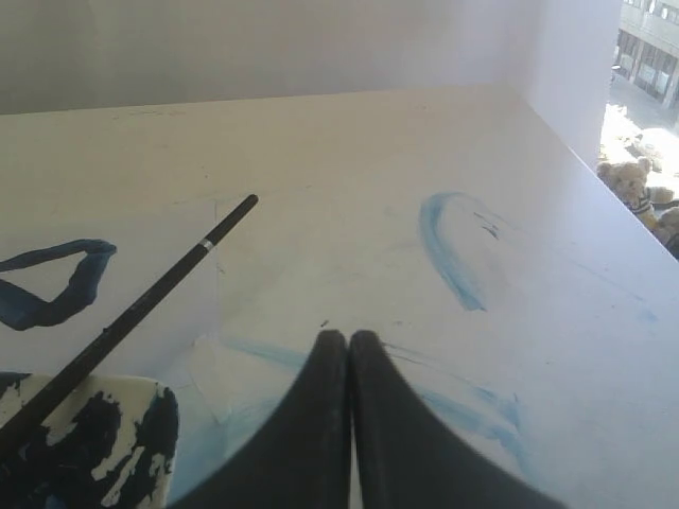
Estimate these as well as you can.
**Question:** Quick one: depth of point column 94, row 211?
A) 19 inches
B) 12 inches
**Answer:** A) 19 inches

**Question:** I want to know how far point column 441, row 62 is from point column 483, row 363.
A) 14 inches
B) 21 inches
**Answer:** B) 21 inches

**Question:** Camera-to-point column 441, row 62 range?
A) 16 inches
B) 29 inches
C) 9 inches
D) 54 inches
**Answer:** B) 29 inches

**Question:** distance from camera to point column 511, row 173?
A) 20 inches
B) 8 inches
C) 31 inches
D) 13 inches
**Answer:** A) 20 inches

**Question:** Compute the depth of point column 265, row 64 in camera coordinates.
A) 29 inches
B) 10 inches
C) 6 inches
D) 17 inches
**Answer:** A) 29 inches

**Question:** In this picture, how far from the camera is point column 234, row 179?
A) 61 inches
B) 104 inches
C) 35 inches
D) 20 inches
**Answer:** D) 20 inches

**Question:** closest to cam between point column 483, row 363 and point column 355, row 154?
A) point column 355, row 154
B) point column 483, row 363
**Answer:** B) point column 483, row 363

